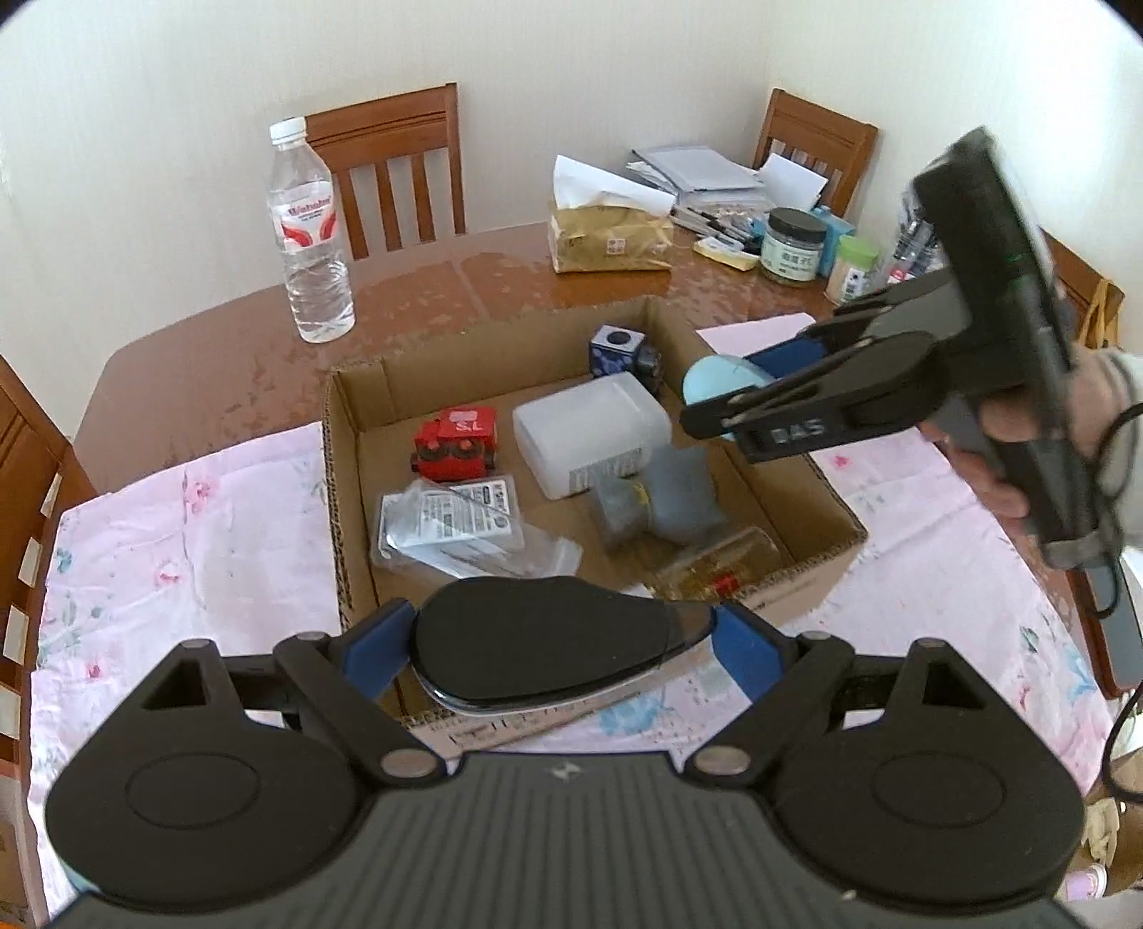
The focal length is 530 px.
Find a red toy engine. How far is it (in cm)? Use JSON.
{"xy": [458, 443], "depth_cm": 32.7}
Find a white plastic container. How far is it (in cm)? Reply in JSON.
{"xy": [601, 427], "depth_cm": 31.8}
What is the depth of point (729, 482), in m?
0.339
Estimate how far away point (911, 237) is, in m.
0.432
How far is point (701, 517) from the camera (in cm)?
28.4
